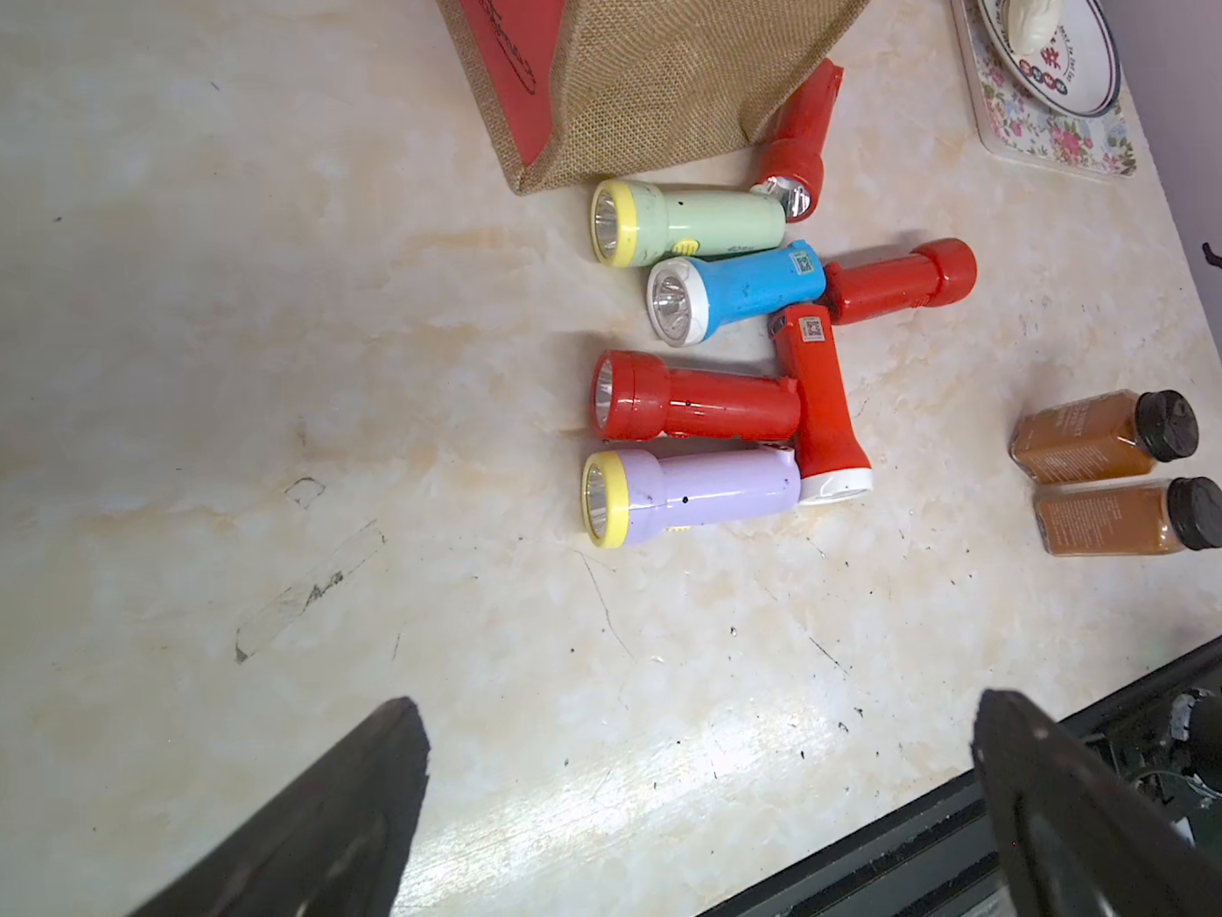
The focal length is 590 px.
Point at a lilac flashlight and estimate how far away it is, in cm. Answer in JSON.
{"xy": [645, 496], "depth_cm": 28.5}
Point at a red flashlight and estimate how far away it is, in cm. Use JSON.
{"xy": [930, 277], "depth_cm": 41.3}
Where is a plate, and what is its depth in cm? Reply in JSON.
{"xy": [1071, 80], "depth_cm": 59.6}
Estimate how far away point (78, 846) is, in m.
0.216
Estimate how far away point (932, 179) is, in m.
0.492
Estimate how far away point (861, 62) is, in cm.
48.7
